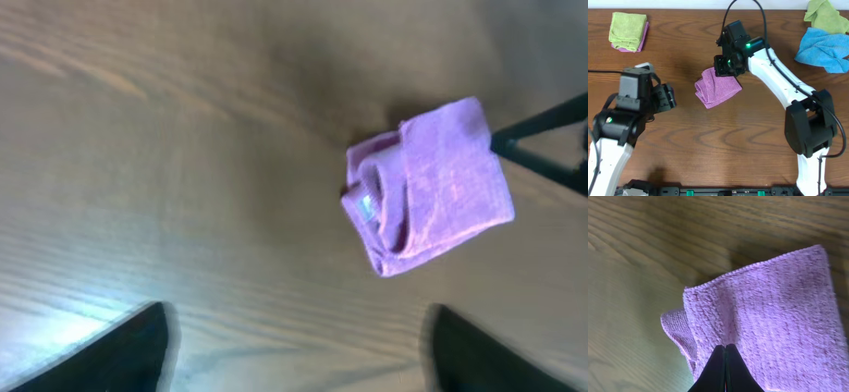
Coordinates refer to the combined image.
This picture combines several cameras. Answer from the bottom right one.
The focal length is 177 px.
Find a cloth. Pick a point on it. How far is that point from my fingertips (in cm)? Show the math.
Where the fingertips would meet: at (722, 358), depth: about 9.5 cm
Cloth: at (779, 315), depth: about 16.0 cm
Ahead = object depth - fingertip depth = 16.0 - 9.5 = 6.5 cm
Right of the fingertips: about 5.1 cm
Down from the fingertips: about -1.4 cm
Straight-line distance = sqrt(ahead^2 + right^2 + down^2) = sqrt(6.5^2 + 5.1^2 + (-1.4)^2) = 8.4 cm
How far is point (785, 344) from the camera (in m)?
0.16
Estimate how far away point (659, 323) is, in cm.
23.6
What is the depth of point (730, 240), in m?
0.18
